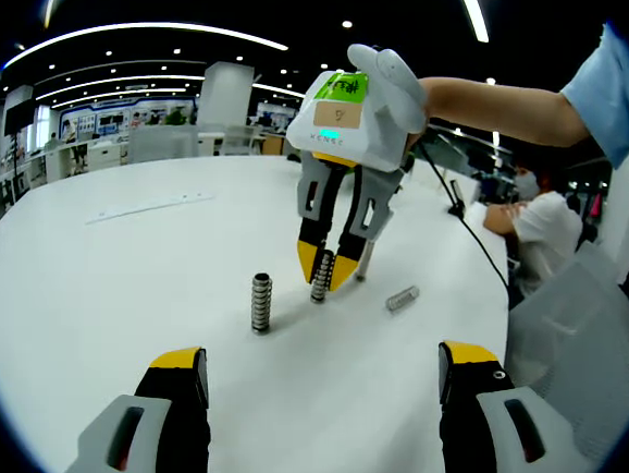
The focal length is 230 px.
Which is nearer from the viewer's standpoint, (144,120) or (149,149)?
(149,149)

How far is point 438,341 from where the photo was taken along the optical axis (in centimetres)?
20.2

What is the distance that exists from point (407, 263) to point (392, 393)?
24.1 cm

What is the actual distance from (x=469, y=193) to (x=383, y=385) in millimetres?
1417

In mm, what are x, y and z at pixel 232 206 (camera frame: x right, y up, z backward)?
(-167, 61, -446)

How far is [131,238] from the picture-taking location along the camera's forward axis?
27.2 centimetres

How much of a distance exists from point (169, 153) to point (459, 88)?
1371 mm

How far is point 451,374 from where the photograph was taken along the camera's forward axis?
71 mm

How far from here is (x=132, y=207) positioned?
1.184 ft

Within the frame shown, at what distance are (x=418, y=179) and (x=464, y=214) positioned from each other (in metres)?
0.65

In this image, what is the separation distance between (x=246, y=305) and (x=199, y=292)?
53 millimetres

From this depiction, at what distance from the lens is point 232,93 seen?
4400 millimetres

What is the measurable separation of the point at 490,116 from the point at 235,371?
1.107 ft

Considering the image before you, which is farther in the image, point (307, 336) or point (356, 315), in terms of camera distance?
point (356, 315)

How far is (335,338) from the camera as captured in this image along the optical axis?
0.20 meters

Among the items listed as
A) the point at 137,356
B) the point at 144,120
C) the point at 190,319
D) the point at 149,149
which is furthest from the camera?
the point at 144,120

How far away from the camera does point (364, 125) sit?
0.11m

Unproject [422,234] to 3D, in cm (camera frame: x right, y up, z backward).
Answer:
(24.8, 0.5, -48.9)

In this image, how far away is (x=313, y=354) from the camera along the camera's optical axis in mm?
176

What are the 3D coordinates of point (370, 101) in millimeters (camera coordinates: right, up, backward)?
(29, 71, -105)

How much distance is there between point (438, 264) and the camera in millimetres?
366

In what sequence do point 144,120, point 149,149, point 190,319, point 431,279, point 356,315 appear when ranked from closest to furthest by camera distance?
point 190,319 < point 356,315 < point 431,279 < point 149,149 < point 144,120
